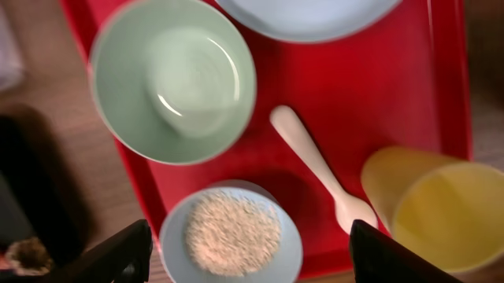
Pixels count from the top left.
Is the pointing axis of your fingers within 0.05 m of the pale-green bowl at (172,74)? no
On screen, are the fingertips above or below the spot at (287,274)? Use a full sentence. The fingertips appear above the spot at (287,274) in the 2D image.
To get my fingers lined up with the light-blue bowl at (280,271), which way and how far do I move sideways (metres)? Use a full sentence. Taken left-right from the claw, the light-blue bowl at (280,271) is located 0.026 m to the right.
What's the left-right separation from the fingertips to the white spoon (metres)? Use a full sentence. Centering the tool tip on the white spoon calls for a sideways translation of 0.096 m to the right.
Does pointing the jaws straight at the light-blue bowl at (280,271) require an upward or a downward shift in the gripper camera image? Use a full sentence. In the camera picture, the jaws need to travel toward the light-blue bowl at (280,271) by going down.
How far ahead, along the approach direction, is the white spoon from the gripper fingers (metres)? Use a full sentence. In the pointing direction, the distance still to close between the jaws and the white spoon is 0.115 m.
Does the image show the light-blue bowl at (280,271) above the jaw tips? No.
